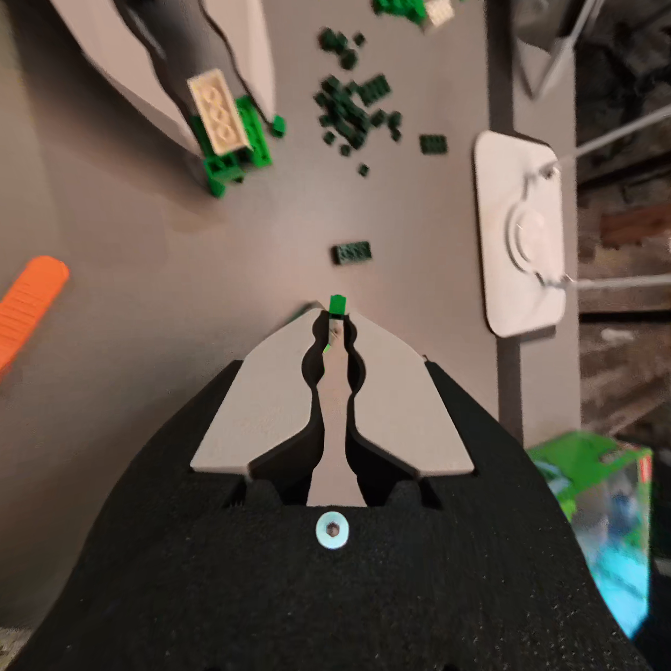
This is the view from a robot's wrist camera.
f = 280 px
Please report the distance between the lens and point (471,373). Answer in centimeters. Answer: 31.0 centimeters, roughly.
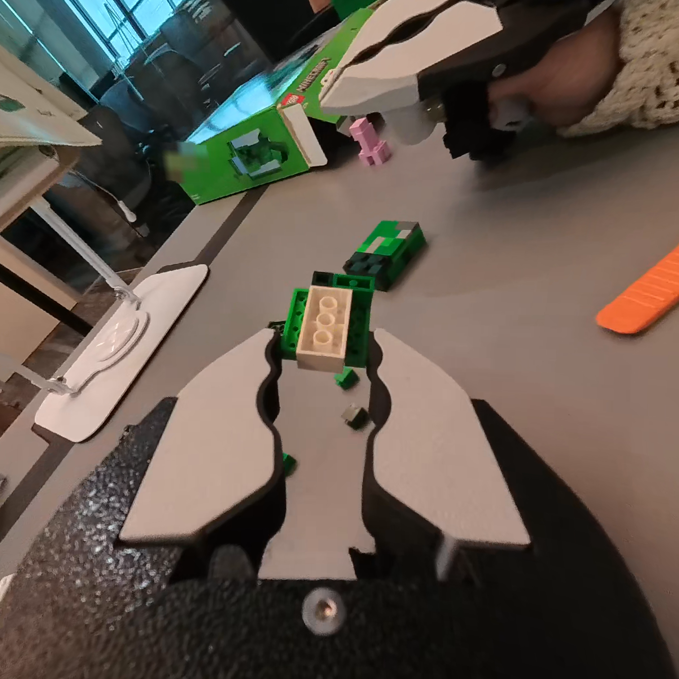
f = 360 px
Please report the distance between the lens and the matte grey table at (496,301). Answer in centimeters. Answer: 19.6 centimeters, roughly.
